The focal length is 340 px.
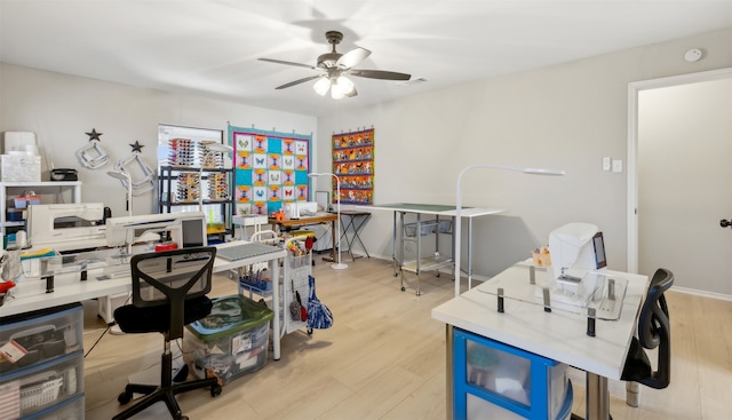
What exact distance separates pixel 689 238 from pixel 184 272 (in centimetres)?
452

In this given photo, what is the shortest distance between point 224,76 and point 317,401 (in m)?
3.34

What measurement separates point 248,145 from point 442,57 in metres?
3.09

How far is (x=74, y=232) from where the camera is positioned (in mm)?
2631

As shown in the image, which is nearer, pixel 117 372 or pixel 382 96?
pixel 117 372

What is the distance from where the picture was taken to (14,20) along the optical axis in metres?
2.44

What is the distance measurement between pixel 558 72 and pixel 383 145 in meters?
2.33

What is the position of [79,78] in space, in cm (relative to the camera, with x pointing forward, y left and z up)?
(367, 309, 142)

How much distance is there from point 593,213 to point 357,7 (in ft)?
9.32

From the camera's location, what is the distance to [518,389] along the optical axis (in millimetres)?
1158

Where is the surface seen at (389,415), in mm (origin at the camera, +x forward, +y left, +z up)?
(1768, -122, -1071)

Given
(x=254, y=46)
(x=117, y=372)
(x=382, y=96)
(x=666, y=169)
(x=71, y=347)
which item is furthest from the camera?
(x=382, y=96)

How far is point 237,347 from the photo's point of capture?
6.74 ft

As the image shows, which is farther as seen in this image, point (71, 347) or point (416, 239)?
point (416, 239)

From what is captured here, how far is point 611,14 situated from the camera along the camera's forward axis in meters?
2.42

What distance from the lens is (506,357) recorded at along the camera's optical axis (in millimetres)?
1219

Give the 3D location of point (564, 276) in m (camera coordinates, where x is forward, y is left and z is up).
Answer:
(1.47, -0.86, -0.29)

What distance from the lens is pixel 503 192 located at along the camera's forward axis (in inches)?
152

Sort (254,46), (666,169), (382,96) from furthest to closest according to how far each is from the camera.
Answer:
(382,96)
(666,169)
(254,46)

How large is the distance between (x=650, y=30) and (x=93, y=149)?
5462mm

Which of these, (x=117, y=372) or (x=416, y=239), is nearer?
(x=117, y=372)

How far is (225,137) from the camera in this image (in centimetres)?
481

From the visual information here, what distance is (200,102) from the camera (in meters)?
4.56
